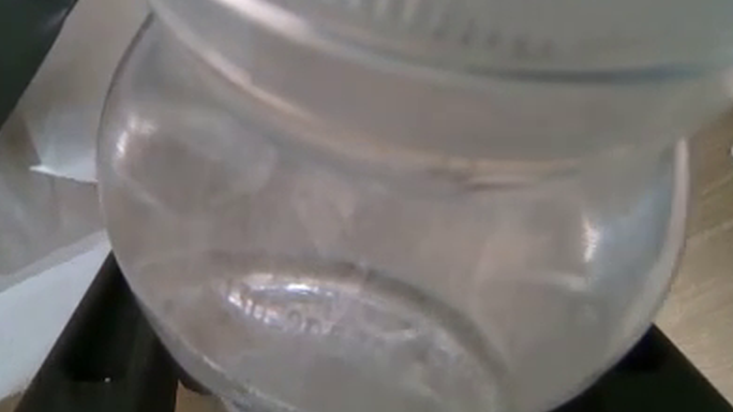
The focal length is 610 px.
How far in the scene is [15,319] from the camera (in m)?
0.151

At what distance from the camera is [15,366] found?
148 millimetres

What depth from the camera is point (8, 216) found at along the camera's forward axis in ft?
0.762

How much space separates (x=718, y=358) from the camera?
0.346 meters

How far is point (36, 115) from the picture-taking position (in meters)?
0.254

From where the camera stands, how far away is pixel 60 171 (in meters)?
0.249

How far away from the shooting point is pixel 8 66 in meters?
0.205

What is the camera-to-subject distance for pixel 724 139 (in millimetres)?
330
